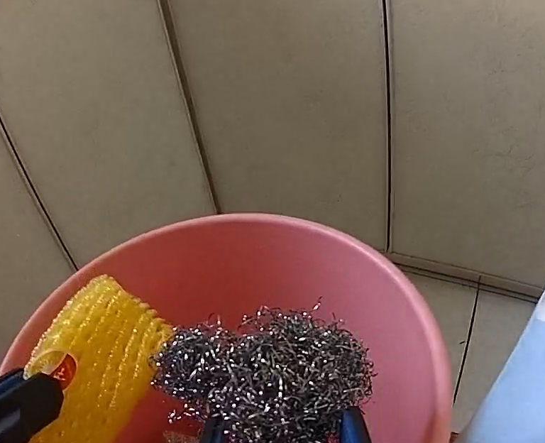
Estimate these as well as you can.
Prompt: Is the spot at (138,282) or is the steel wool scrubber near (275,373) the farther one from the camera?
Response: The spot at (138,282).

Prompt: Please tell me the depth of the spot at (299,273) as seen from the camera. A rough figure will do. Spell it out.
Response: Twenty-six centimetres.

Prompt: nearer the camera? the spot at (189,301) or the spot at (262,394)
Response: The spot at (262,394).

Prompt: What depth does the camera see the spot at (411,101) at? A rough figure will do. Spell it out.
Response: Sixty-three centimetres.

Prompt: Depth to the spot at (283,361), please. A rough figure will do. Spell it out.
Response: Twelve centimetres.

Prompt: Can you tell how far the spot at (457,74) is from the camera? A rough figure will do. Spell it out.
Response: Fifty-seven centimetres.

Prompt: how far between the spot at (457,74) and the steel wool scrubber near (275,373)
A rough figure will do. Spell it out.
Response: Fifty-eight centimetres.

